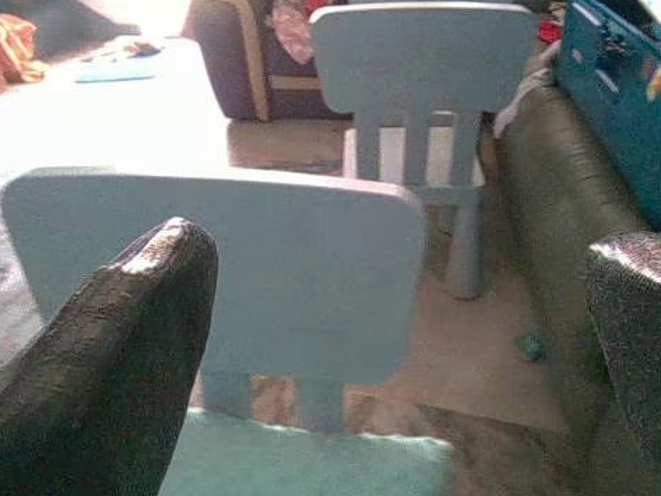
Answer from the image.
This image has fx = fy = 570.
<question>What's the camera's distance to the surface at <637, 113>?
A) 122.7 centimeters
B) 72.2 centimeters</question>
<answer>B)</answer>
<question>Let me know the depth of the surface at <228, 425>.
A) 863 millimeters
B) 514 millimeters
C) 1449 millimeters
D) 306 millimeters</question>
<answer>B)</answer>
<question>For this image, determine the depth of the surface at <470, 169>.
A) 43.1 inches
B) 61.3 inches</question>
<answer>A)</answer>
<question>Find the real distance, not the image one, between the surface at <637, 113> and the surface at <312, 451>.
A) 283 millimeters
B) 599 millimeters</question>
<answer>B)</answer>
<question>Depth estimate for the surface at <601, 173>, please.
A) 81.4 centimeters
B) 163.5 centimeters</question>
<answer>A)</answer>
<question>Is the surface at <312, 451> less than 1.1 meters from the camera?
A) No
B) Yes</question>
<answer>B)</answer>
